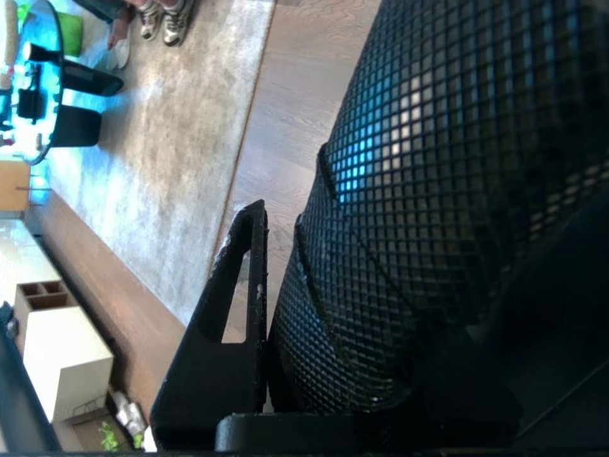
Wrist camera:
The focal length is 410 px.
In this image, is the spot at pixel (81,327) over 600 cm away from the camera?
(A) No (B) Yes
A
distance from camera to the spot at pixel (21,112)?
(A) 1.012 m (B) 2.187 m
B
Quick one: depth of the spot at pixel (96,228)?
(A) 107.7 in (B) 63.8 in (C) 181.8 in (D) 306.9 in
A
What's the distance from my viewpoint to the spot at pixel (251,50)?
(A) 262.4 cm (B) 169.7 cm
B
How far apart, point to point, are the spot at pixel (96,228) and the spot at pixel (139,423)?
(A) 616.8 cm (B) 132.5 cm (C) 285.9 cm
B
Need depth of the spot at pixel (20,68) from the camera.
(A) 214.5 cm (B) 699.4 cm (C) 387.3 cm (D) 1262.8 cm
A
